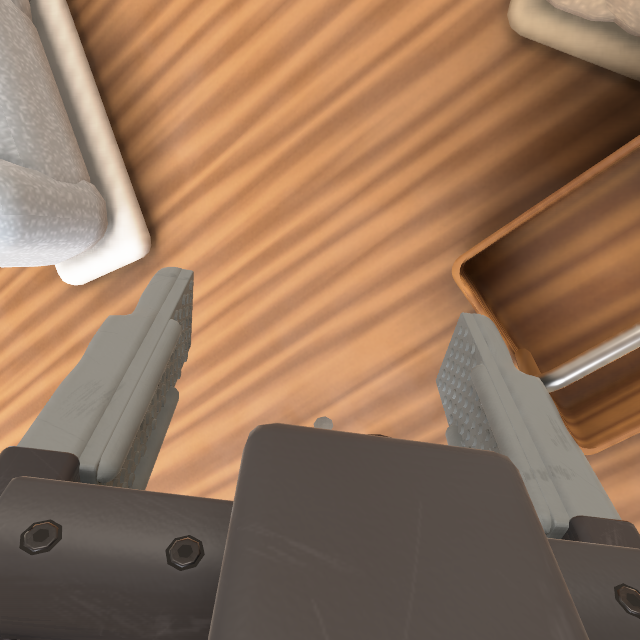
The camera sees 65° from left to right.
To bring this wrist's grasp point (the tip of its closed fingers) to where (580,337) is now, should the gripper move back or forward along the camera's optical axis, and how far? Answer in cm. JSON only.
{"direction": "forward", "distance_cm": 7.3}

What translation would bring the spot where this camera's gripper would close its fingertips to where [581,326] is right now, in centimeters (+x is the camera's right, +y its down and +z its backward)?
(12.0, 0.0, -7.2)

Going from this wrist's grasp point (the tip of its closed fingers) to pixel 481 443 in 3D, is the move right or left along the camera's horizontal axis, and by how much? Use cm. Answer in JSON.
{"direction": "right", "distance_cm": 4.0}

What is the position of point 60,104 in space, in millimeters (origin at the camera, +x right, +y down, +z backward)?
(-136, -113, -262)

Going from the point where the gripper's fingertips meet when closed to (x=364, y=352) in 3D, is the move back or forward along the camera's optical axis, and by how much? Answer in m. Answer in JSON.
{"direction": "forward", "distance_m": 0.108}

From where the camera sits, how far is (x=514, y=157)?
233mm

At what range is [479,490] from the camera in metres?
0.052

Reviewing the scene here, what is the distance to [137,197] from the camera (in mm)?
297

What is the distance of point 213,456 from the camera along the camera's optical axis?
0.303m

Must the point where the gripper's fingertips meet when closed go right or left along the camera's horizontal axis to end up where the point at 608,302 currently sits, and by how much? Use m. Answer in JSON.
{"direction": "right", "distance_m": 0.129}

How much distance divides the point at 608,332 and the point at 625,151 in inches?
3.47

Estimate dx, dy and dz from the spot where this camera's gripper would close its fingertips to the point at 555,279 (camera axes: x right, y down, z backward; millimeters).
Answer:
(108, -21, -73)

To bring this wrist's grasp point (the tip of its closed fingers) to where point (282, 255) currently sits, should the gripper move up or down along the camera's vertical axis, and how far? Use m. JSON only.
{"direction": "up", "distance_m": 0.038}

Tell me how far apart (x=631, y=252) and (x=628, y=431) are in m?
0.084

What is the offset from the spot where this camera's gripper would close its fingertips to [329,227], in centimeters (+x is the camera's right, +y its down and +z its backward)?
(0.4, -5.2, -10.5)

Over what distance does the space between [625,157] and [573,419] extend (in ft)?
0.379

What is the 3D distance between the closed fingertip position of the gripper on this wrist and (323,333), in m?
0.114

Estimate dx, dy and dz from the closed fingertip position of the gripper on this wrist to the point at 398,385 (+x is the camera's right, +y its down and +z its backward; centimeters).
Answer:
(4.0, 3.2, -10.5)

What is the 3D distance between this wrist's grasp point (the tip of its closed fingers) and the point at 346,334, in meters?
0.111

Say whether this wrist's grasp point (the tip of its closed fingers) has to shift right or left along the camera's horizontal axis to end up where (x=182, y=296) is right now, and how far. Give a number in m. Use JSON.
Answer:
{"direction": "left", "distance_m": 0.038}
